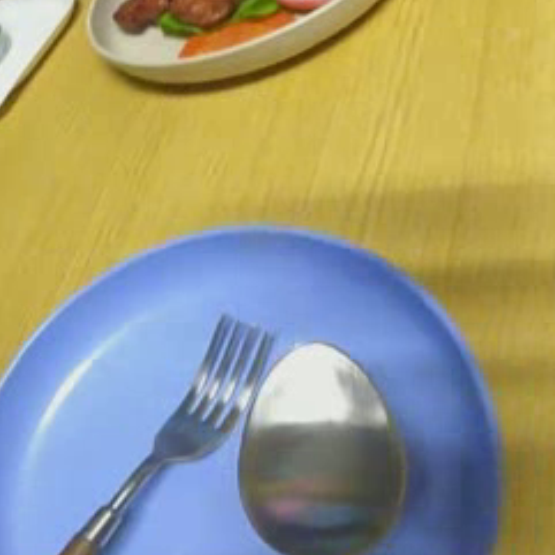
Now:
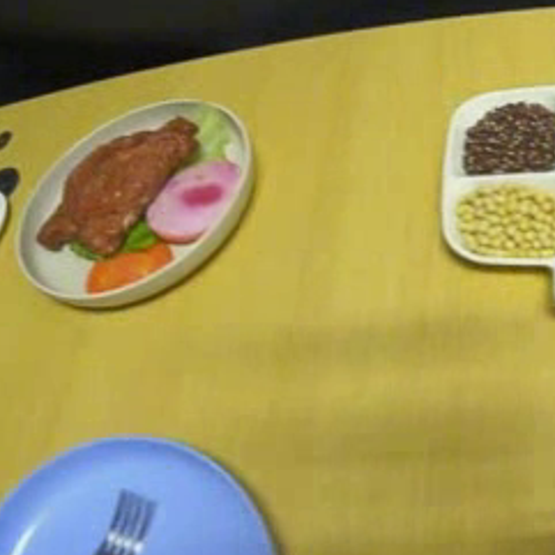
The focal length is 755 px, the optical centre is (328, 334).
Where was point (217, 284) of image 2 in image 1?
[364, 52]
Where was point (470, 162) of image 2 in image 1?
out of view
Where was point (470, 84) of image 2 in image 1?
out of view
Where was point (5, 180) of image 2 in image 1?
out of view
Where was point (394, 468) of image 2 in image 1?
out of view
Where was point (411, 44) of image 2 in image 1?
out of view
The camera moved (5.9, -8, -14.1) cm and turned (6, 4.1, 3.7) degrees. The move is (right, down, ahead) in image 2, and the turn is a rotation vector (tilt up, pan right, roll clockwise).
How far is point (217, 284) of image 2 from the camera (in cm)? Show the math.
Same point in image 1: (364, 52)
Lens distortion: too large to triangulate
Estimated depth ≈ 49.9 cm
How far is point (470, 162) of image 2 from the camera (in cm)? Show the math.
Same point in image 1: out of view, so can't triangulate
Estimated depth ≈ 47.3 cm
